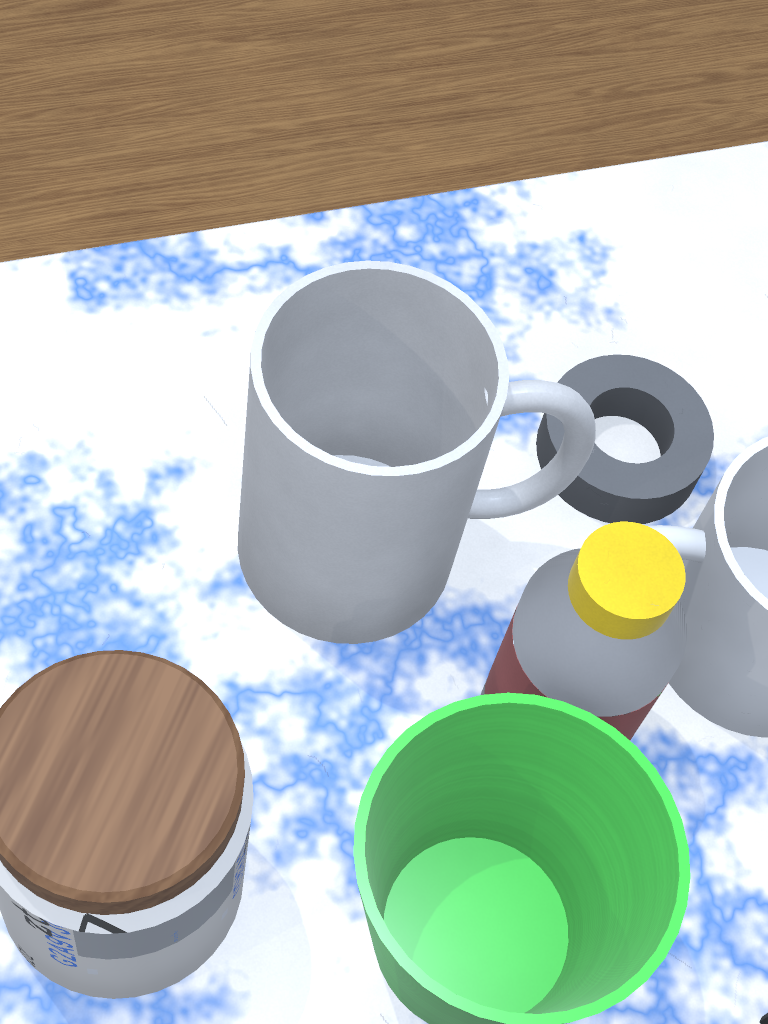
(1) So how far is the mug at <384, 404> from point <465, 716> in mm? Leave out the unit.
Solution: 133
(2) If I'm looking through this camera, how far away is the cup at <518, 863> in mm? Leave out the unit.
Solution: 506
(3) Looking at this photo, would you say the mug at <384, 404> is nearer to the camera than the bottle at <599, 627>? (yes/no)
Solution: No.
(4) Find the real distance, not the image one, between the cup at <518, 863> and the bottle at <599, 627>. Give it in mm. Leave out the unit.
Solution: 103
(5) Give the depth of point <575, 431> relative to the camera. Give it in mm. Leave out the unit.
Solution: 498
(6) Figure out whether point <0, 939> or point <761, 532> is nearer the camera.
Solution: point <0, 939>
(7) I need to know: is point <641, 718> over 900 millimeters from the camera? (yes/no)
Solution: No.
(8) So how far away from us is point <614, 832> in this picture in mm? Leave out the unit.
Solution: 465
